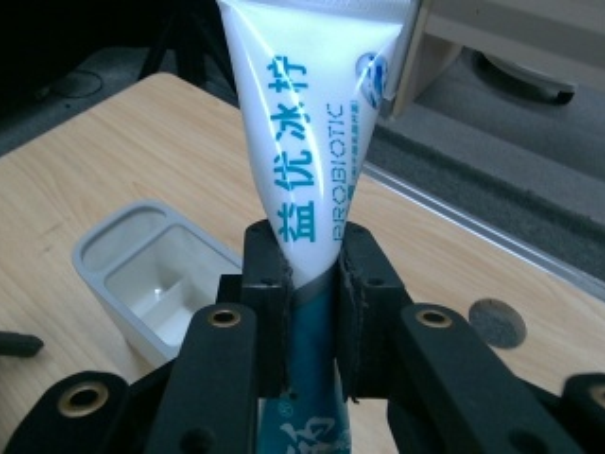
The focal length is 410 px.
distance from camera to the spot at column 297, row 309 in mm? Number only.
91
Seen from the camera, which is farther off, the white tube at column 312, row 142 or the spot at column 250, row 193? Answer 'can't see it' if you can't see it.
spot at column 250, row 193
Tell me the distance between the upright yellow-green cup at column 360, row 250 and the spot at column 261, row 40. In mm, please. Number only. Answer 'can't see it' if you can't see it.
can't see it
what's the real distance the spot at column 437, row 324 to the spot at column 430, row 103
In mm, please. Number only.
1700
